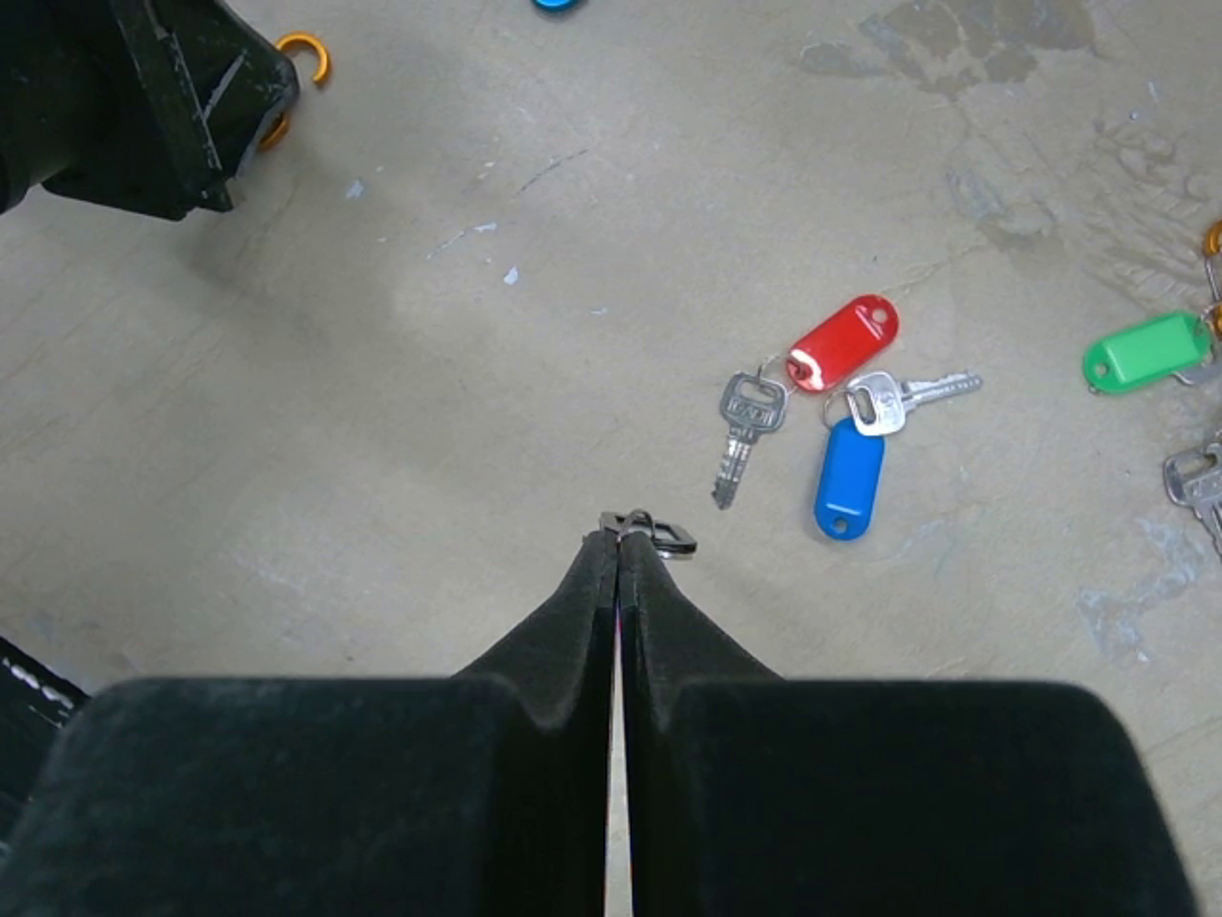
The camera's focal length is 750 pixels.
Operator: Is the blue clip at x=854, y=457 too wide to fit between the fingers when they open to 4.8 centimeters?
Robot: No.
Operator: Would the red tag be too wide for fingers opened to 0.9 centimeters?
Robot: Yes.
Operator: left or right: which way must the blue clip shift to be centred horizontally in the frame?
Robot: Left.
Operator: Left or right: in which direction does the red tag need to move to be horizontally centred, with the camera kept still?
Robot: Left.
